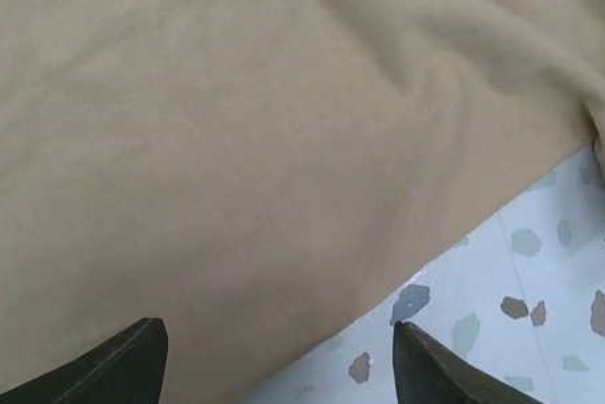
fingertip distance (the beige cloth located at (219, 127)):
6.8 centimetres.
